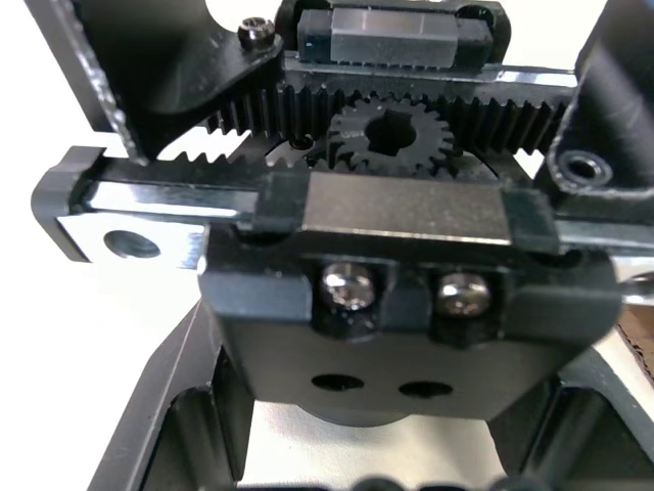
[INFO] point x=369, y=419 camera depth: 8.9 centimetres
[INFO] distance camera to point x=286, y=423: 9.2 centimetres
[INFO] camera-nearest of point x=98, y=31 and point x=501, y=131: Point x=98, y=31
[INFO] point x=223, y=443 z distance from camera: 6.3 centimetres
